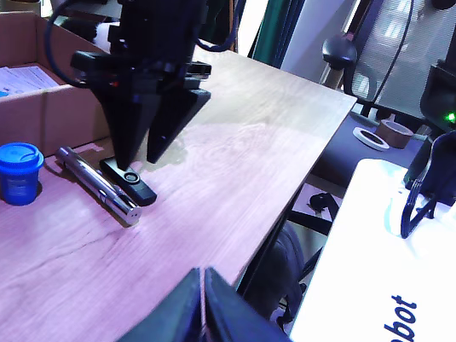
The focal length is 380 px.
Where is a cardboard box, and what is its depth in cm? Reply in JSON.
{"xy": [59, 116], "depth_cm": 35.6}
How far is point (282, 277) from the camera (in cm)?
93.1
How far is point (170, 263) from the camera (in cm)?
29.8
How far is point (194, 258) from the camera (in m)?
0.308
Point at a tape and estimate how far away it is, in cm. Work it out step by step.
Location: (369, 139)
Edges: (353, 131), (388, 148)
Span in pixels = sqrt((388 - 353)^2 + (148 - 131)^2) = 39 px
Real span ≈ 12.3 cm
Depth = focal length * real span / span in pixels = 380 * 12.3 / 39 = 119.8 cm
